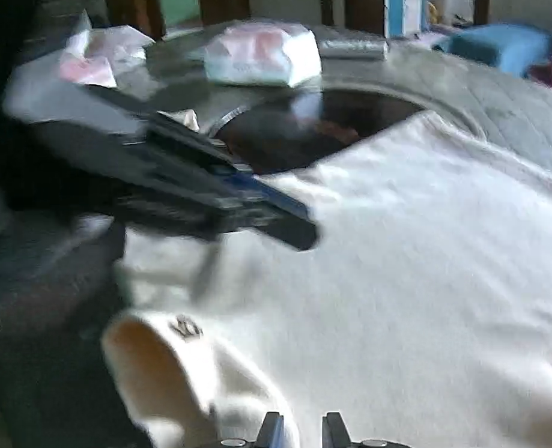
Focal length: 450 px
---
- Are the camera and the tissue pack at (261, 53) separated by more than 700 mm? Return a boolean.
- false
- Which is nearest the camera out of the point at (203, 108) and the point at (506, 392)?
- the point at (506, 392)
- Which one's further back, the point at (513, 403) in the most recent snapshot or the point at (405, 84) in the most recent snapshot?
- the point at (405, 84) in the most recent snapshot
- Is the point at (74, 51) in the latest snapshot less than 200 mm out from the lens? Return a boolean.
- false
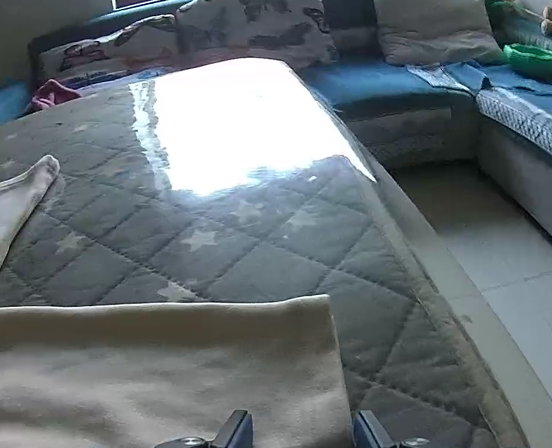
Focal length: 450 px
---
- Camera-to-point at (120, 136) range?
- 461 mm
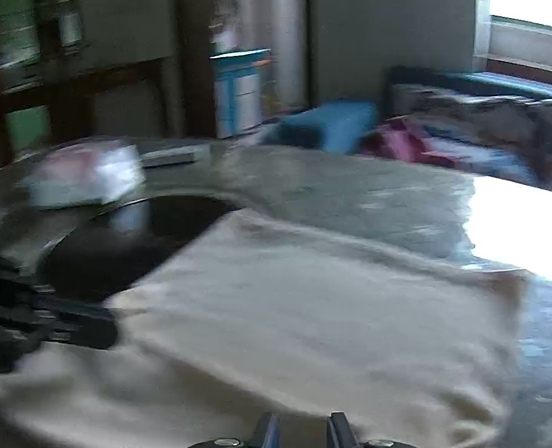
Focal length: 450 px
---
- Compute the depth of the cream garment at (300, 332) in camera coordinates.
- 286 mm
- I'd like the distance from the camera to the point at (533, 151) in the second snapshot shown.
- 1258 mm
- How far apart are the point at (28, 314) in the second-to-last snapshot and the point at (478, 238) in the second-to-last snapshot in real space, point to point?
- 1335 mm
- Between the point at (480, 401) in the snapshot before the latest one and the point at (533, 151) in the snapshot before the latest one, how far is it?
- 1352 mm
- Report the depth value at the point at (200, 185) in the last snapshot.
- 578 mm
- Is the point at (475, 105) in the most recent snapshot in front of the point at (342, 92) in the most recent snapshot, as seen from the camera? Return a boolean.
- true
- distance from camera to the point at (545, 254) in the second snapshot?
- 1225 mm
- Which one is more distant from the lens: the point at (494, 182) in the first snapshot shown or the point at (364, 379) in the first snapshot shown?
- the point at (494, 182) in the first snapshot shown
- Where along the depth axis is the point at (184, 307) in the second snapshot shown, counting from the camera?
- 212 mm
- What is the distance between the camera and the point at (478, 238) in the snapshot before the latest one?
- 1309 mm
